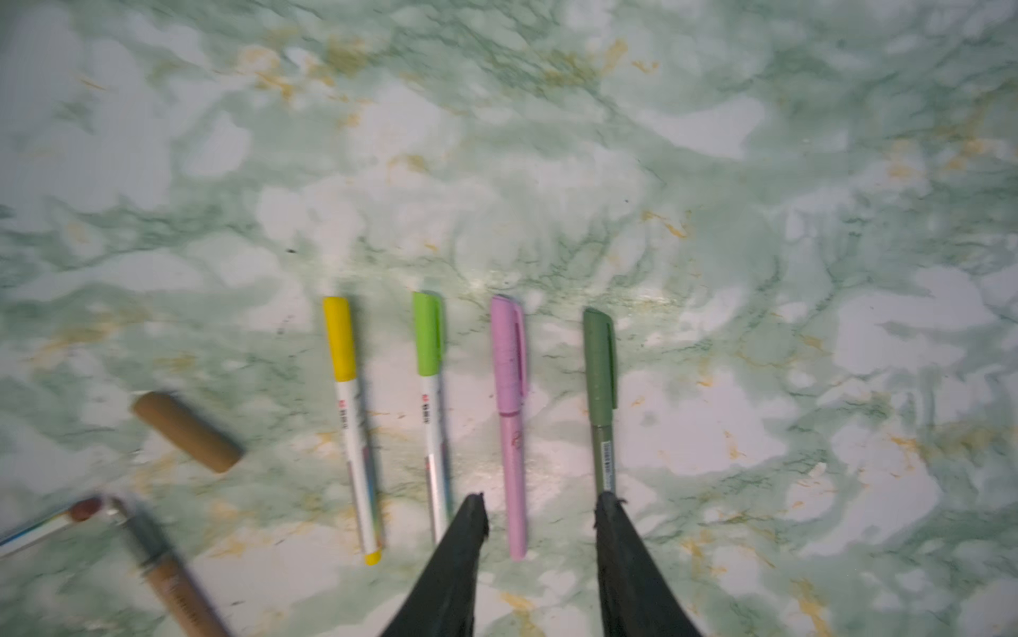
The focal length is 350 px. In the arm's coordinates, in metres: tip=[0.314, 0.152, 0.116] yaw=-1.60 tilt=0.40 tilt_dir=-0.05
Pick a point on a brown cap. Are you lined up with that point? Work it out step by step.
Brown cap: pixel (157, 407)
Where the gripper would land: (532, 394)
Offset right in the image ~ -0.199 m
Offset up in the image ~ -0.004 m
Image right, in the arm's axes = (cos(yaw), sin(yaw)) = (cos(-1.60), sin(-1.60)) = (-0.029, -1.000)
Image up, in the arm's axes = (-sin(yaw), cos(yaw)) = (1.000, -0.029)
Move = offset right * image right + offset up * image up = -0.199 * (-0.029, -1.000) + (-0.004) * (1.000, -0.029) = (0.002, 0.199) m
Target = tip + move = (0.314, 0.152) + (0.002, 0.199) = (0.316, 0.351) m
Length of the move = sqrt(0.002**2 + 0.199**2) = 0.199 m
Lined up (within 0.02 m)? 0.199 >= 0.02, so no
